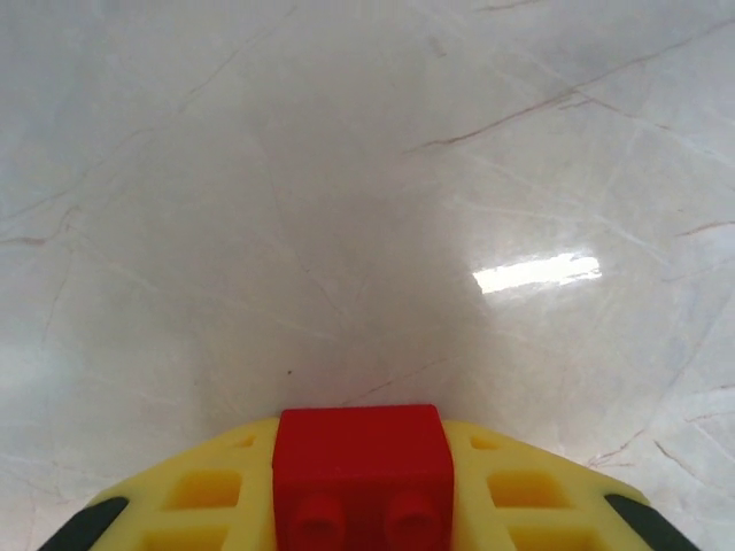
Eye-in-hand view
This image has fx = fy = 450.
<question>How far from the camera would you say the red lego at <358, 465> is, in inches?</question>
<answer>2.7 inches</answer>
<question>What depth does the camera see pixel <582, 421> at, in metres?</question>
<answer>0.098 metres</answer>
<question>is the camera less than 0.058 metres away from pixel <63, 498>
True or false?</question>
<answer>false</answer>
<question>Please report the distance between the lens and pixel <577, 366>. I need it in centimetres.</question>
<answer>9.3 centimetres</answer>
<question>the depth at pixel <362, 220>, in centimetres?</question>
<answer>7.9 centimetres</answer>
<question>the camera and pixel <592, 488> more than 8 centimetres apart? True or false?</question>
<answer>false</answer>
